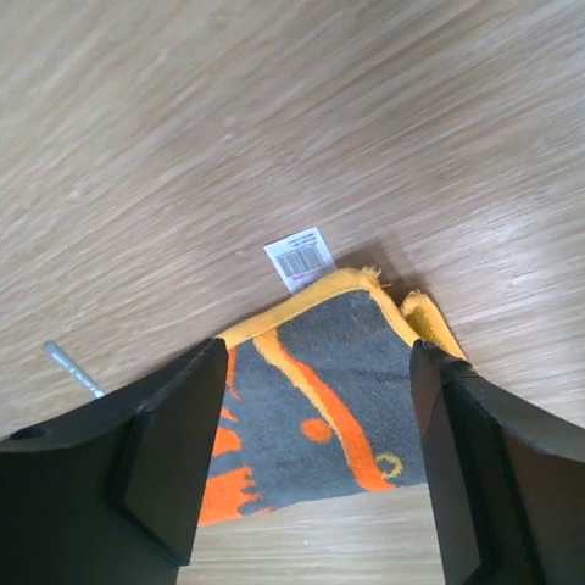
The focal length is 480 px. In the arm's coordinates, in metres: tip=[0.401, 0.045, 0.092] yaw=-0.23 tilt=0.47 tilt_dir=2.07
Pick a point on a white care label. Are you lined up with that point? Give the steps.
White care label: pixel (300, 256)
Where the gripper would land: (376, 247)
Offset right in the image ≈ -0.037 m
Offset up in the image ≈ -0.010 m
Image right, in the arm's axes = (cos(yaw), sin(yaw)) = (cos(-0.23), sin(-0.23)) = (0.974, -0.228)
Image up, in the arm's axes = (-sin(yaw), cos(yaw)) = (0.228, 0.974)
Move = offset right · image right + offset up · image up = -0.037 · (0.974, -0.228) + (-0.010) · (0.228, 0.974) = (-0.038, -0.001) m
New position = tip + move = (0.401, 0.045) + (-0.038, -0.001) = (0.363, 0.044) m
Length of the move = √((-0.038)² + (-0.001)²) = 0.038 m
Lined up (within 0.02 m)? 0.038 ≥ 0.02, so no
